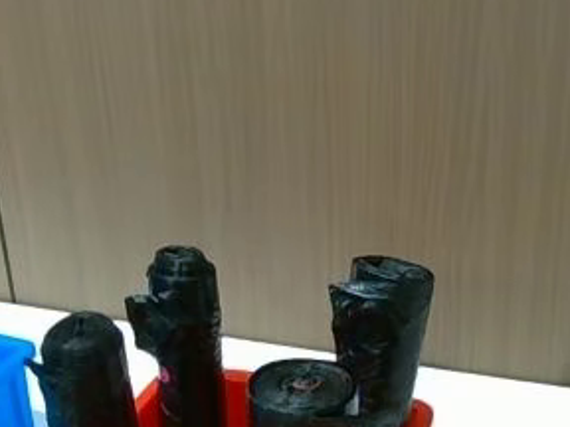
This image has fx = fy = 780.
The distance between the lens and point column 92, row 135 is 0.684 m.
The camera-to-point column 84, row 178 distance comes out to 0.703 m.
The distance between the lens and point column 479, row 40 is 0.542 m.
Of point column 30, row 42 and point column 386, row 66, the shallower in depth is point column 386, row 66.
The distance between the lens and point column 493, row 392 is 0.600 m.
